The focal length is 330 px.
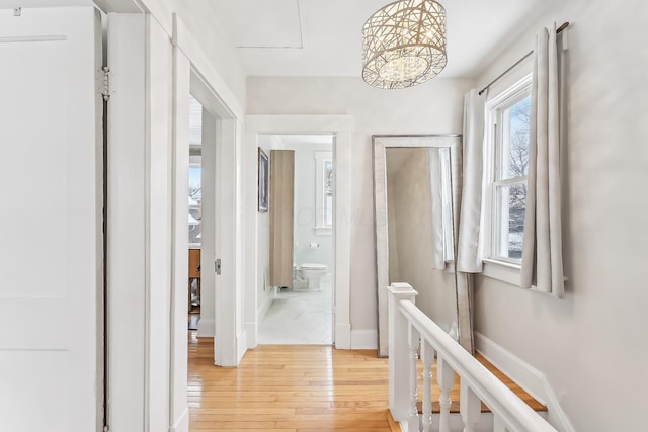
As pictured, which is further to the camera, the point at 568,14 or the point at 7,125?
the point at 568,14

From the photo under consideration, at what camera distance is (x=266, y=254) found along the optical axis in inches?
179

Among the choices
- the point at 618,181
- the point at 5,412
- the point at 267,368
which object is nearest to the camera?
the point at 5,412

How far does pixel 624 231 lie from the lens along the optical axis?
1539 mm

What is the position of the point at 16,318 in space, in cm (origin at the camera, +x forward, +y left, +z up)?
(124, 116, -38)

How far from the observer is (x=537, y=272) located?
1988mm

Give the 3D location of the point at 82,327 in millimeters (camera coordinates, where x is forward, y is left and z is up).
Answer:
(1248, 915, -422)

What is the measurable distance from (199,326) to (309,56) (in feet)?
8.98

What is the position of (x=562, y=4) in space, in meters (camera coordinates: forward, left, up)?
(1.93, -1.40, 1.24)

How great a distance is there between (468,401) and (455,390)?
1.41m

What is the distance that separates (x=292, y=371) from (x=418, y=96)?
2.60m

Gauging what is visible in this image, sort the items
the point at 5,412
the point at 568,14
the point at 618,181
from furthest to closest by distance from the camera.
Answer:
the point at 568,14, the point at 618,181, the point at 5,412

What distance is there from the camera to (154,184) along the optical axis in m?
1.37

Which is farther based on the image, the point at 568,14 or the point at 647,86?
the point at 568,14

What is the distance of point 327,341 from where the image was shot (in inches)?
126

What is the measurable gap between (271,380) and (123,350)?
1360 mm

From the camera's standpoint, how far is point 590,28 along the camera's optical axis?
1733mm

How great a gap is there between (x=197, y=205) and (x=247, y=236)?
8.56 ft

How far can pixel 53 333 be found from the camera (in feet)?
4.08

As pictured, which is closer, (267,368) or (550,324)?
(550,324)

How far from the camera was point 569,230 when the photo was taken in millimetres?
1889

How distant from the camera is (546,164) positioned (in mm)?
1932

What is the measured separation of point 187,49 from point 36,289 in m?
1.26
